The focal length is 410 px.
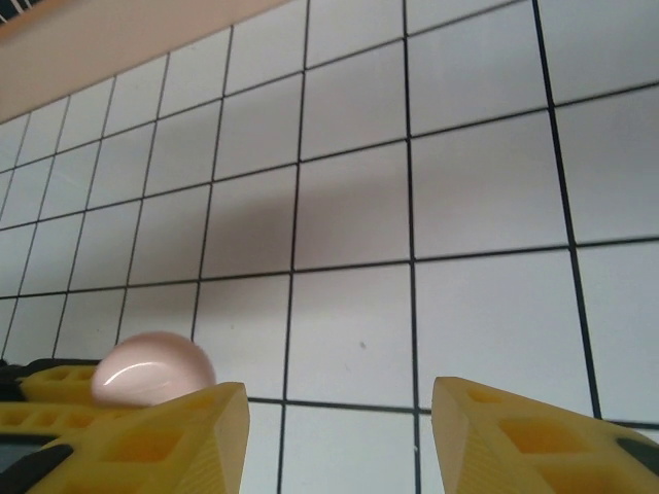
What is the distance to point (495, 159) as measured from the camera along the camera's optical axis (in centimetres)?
28.4

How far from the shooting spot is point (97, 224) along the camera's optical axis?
47.1 centimetres

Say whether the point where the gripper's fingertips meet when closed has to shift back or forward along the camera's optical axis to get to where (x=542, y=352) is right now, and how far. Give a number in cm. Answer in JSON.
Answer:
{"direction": "forward", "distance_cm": 14.6}

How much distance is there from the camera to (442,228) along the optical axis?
286 mm

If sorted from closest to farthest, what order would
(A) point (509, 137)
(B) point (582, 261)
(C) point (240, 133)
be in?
(B) point (582, 261), (A) point (509, 137), (C) point (240, 133)

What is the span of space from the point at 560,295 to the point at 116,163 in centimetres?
48.4

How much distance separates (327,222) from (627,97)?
8.60 inches

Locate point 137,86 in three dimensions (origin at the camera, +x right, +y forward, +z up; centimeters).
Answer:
(-24.5, 51.5, 21.0)

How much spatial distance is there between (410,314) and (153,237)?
0.924ft

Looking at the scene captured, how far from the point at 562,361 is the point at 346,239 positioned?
0.544ft

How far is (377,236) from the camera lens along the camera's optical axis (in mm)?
307

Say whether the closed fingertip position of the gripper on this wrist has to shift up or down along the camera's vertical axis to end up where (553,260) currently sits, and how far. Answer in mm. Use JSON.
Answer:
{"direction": "up", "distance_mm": 28}

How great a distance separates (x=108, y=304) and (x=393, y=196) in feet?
1.04

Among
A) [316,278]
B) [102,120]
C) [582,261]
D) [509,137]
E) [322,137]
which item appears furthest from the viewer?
[102,120]

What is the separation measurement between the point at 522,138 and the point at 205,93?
334 millimetres

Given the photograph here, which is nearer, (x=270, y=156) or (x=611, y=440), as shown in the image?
(x=611, y=440)

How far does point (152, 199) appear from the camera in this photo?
0.44 meters

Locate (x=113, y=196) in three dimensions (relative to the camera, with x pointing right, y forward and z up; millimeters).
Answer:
(-252, 472, 65)

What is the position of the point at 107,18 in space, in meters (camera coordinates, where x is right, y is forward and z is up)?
(-0.254, 0.461, 0.267)

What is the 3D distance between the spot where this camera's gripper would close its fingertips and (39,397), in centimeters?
15.1

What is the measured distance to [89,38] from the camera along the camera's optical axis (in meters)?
0.49

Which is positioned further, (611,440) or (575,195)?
(575,195)

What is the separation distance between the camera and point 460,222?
0.28 metres

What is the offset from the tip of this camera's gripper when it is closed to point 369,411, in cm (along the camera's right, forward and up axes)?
(2.5, 18.1, -7.4)

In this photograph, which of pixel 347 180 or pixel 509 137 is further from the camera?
pixel 347 180

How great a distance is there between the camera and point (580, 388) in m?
0.23

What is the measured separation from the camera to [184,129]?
44.7 cm
